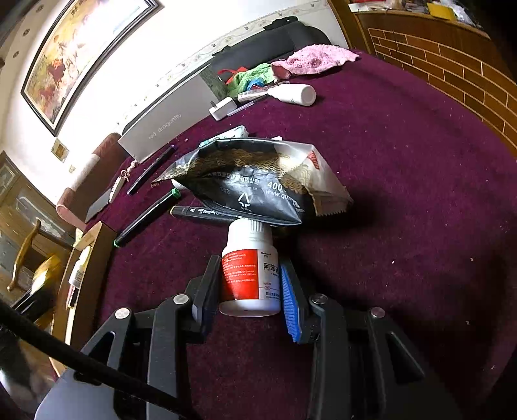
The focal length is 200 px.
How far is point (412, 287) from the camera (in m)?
0.074
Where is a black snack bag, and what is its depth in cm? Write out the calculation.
Location: (245, 180)
Edges: (249, 218), (262, 138)
Size in the image = sqrt((262 - 249)**2 + (218 - 138)**2) = 81 px
Real size ~ 4.4 cm
Distance from the camera = focal length * real size / size in the image = 200 * 4.4 / 81 = 10.9 cm
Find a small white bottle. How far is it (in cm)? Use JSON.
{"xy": [250, 275], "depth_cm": 9.4}
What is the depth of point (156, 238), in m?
0.224
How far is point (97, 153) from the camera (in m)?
1.296
